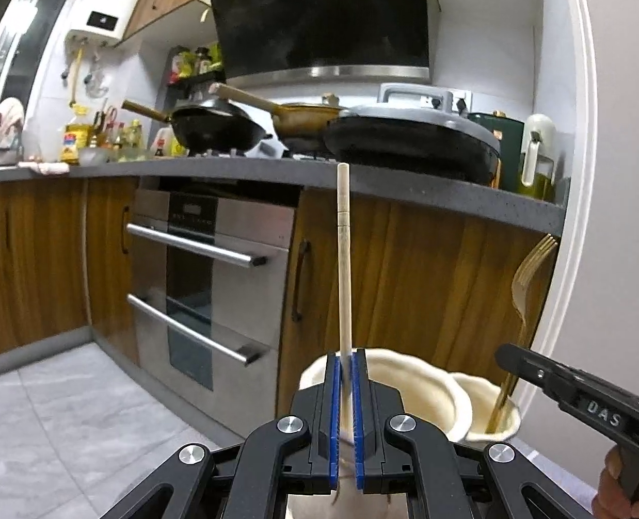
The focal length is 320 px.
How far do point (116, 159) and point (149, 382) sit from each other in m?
1.00

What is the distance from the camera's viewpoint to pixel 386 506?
0.345 feet

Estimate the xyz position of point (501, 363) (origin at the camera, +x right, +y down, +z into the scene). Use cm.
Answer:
(12.4, 7.0, 18.4)

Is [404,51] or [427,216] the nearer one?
[427,216]

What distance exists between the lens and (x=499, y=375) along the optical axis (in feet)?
1.40

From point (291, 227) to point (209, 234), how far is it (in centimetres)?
22.3

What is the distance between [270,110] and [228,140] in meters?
0.37

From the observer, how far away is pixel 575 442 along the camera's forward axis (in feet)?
0.84

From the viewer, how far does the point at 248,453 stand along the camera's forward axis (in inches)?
2.50

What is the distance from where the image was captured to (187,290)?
747mm

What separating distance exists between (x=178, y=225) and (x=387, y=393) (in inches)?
29.65

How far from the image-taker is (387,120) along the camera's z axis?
42.6 cm

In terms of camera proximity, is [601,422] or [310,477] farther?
[601,422]

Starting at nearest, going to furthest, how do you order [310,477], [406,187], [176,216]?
[310,477], [406,187], [176,216]

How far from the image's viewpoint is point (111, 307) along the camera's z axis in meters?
1.00

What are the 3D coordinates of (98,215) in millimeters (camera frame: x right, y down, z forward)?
(-829, -180, 975)

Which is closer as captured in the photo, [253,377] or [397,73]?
[253,377]

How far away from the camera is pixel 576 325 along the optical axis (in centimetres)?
27.5

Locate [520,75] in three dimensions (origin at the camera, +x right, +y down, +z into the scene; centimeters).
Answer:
(64.6, -64.1, 77.5)

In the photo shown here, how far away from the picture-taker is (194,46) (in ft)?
4.39

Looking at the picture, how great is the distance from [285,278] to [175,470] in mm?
544

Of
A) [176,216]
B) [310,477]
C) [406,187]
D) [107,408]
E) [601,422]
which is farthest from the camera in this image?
[107,408]

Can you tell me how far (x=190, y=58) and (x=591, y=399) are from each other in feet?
5.82
